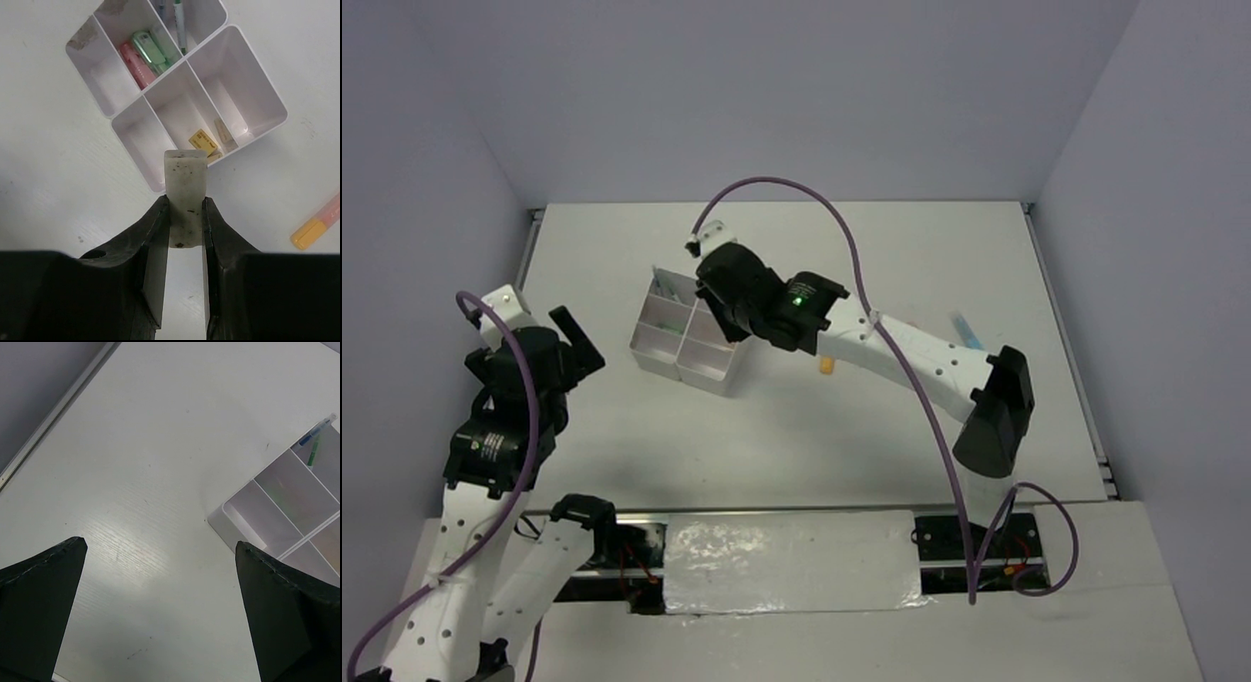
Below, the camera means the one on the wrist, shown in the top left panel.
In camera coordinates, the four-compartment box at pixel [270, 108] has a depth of 25.2 centimeters.
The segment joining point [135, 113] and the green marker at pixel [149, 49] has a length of 8.8 centimeters.
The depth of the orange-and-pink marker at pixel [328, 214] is 34.8 centimeters.
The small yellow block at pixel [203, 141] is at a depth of 34.7 centimeters.
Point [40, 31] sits 37.7 centimeters from the camera.
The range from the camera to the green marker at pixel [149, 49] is 34.5 centimeters.
